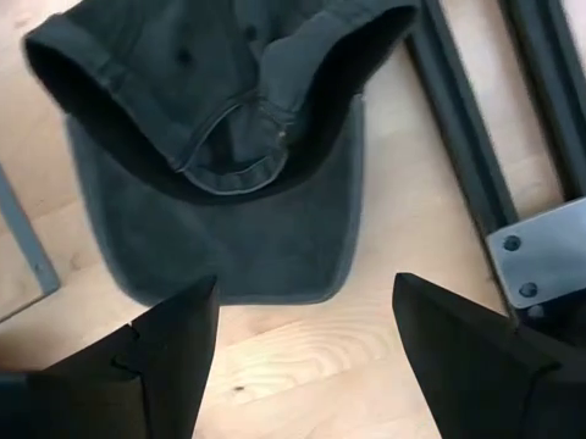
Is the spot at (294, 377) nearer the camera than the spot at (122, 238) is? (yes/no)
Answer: no
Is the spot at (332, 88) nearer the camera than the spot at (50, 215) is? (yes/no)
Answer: yes
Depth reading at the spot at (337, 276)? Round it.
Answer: 25 centimetres
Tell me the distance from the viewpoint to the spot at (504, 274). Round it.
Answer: 25 centimetres
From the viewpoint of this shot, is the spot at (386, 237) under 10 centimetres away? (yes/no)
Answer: no
